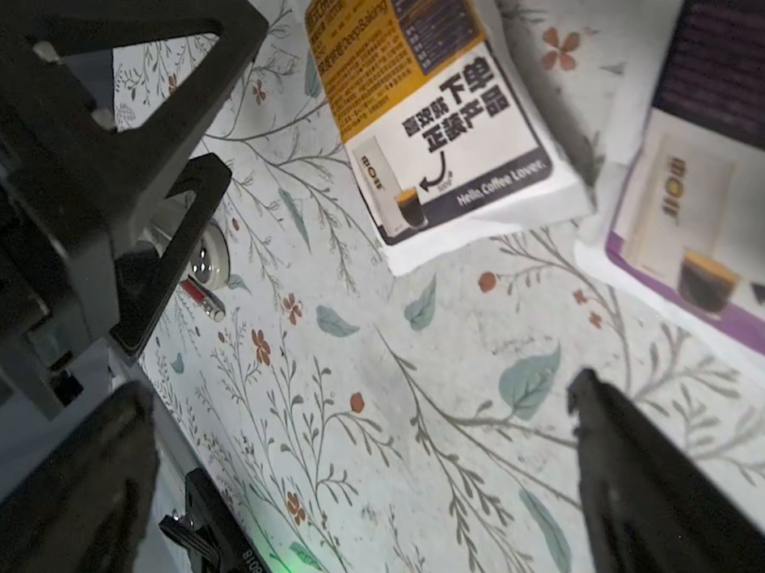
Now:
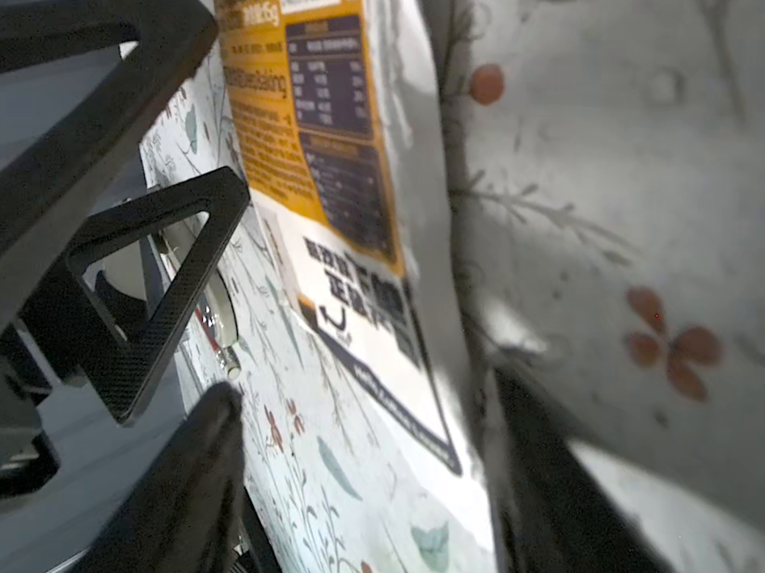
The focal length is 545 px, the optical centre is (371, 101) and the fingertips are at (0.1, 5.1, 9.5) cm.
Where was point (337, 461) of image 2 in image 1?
[336, 313]
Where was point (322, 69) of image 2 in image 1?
out of view
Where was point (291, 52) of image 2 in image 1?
out of view
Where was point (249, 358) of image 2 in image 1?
[240, 291]
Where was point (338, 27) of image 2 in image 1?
out of view
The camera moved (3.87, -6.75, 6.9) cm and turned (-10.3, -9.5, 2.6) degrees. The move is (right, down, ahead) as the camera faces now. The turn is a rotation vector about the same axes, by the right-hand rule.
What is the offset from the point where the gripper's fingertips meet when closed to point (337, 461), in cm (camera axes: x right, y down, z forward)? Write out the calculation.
Match in image 1: (336, 313)
Lens distortion: small
Corrected for the turn = (336, 313) rotated by (10.3, 9.5, -2.6) degrees = (433, 206)
Parallax in y = 206 - 461 = -255 px
Pixels from centre = 206 - 101 = 105 px
Depth = (focal length * move down - pixels from centre * move ahead) / parallax = (545 * (-6.75) - 105 * 6.9) / (-255) = (-3678.75 - 724.5) / (-255) = -4403.25 / (-255) = 17.3 cm
Right of the camera ≈ -1.1 cm
Down from the camera ≈ 10.7 cm
Offset = (right, down, depth) - fingertips = (-1.1, 10.7, 17.3) - (0.1, 5.1, 9.5) = (-1.2, 5.6, 7.8) cm
Is that point where the fingertips would close? no
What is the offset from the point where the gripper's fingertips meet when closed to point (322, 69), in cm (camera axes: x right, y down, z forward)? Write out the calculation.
Match in image 1: out of view, so can't triangulate
Depth by eye ≈ 9.8 cm
Right of the camera = (x - centre x) * depth / focal length = (322 - 371) * 9.8 / 545 = -0.9 cm
Down from the camera = (y - centre y) * depth / focal length = (69 - 101) * 9.8 / 545 = -0.6 cm
Offset = (right, down, depth) - fingertips = (-0.9, -0.6, 9.8) - (0.1, 5.1, 9.5) = (-1.0, -5.7, 0.3) cm
Is that point where the fingertips would close? no
